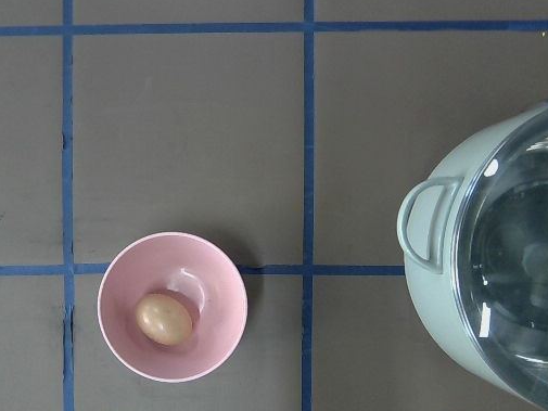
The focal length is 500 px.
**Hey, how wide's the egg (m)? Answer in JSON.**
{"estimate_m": 0.058}

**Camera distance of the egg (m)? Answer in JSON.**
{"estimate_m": 0.467}

